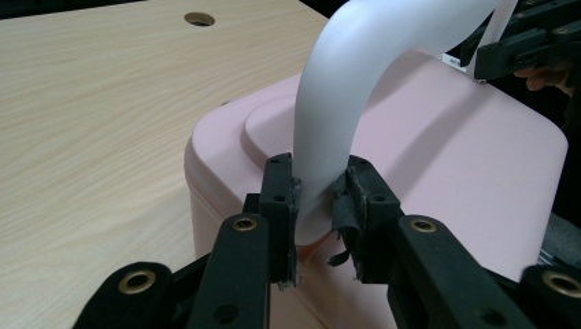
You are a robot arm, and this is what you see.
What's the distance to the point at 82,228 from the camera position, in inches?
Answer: 9.4 in
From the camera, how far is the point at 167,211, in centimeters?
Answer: 26.5 cm
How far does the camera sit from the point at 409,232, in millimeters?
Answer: 68 mm
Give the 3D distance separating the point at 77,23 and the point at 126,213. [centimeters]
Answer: 32.4 cm
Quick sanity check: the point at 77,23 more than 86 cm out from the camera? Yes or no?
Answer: no
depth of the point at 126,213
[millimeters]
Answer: 256 mm
